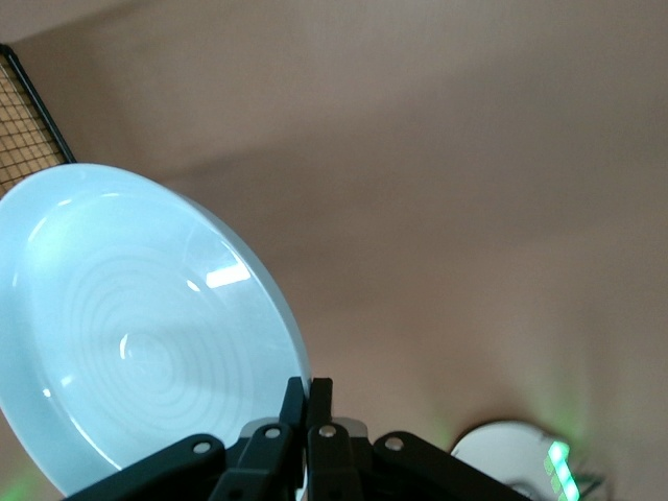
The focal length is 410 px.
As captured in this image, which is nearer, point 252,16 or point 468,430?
point 252,16

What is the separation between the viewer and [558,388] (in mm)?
560

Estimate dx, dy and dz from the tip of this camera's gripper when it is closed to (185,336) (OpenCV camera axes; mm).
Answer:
(-60, -20, 24)

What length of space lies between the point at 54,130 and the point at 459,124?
435mm

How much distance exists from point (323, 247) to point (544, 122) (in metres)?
0.273

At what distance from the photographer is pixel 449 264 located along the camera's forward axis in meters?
0.487

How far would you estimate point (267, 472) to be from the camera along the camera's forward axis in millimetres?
93

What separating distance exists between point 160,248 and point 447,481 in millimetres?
142

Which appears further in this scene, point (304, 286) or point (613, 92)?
point (304, 286)

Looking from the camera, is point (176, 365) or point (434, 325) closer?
point (176, 365)

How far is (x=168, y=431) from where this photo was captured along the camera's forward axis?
0.665ft

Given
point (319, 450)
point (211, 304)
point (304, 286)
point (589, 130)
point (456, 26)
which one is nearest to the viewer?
point (319, 450)

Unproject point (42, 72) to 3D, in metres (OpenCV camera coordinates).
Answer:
(-0.308, -0.188, 0.418)

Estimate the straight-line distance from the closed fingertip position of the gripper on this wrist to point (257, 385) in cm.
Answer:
3.0

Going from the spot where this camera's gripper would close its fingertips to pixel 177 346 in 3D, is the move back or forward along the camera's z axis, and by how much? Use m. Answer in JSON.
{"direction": "forward", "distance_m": 0.027}

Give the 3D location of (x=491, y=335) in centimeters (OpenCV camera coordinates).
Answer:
(20.3, 11.0, 52.9)

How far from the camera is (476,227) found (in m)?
0.464

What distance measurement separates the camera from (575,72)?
0.387 meters

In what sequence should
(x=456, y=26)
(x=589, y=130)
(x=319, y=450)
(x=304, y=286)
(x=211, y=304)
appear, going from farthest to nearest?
(x=304, y=286) > (x=589, y=130) > (x=456, y=26) > (x=211, y=304) > (x=319, y=450)

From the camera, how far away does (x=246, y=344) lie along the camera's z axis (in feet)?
0.584

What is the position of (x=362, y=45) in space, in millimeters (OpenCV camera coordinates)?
(25, -200, 389)

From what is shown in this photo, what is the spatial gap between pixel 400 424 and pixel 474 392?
0.122 meters

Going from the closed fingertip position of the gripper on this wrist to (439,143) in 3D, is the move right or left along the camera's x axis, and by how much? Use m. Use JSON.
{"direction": "right", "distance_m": 0.120}

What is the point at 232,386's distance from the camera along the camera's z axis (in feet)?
0.613

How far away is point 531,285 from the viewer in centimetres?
49.2

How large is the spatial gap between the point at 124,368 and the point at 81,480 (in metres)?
0.058

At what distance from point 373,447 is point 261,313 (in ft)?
0.252
